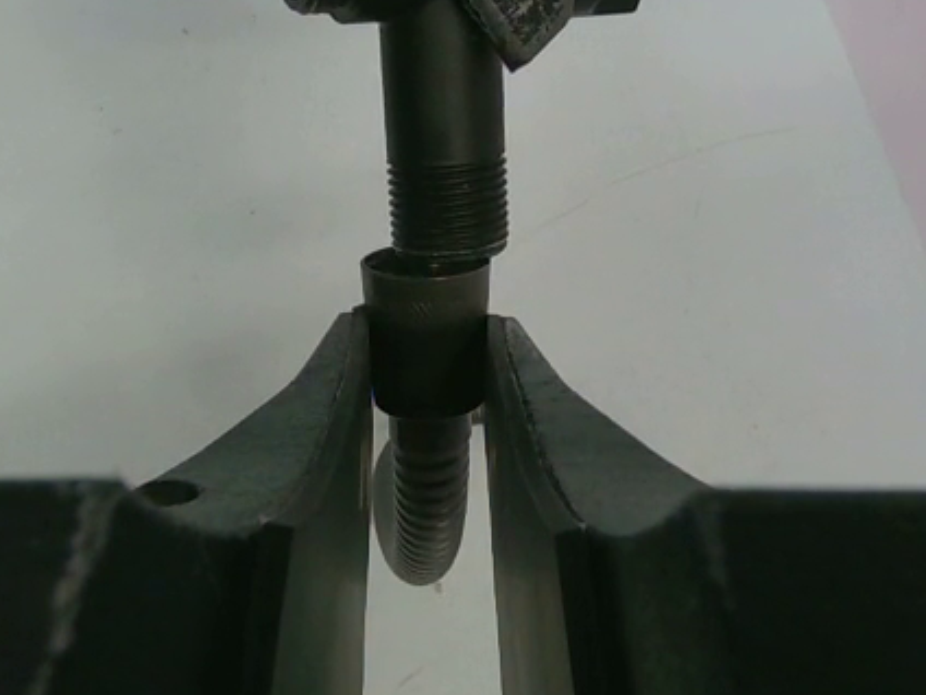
- is the threaded stem seen at (450, 213) over 3cm wide
Reply YES or NO.
= NO
